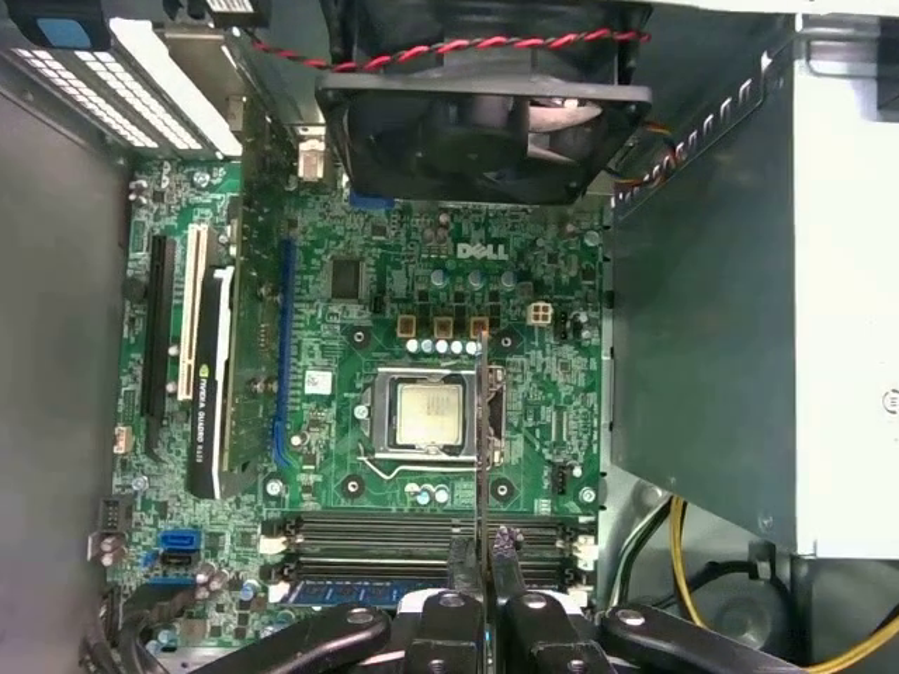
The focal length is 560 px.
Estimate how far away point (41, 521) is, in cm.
22.8
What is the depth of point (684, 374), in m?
0.21
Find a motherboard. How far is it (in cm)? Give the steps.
Position in the image: (311, 326)
Opposite edges: (119, 368), (598, 421)
Apparent size = √((598 − 119)² + (421 − 368)²) = 482 px
Actual size ≈ 24.5 cm
Distance = focal length × actual size ÷ apparent size = 560 × 24.5 ÷ 482 = 28.5 cm
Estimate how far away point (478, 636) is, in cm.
9.5
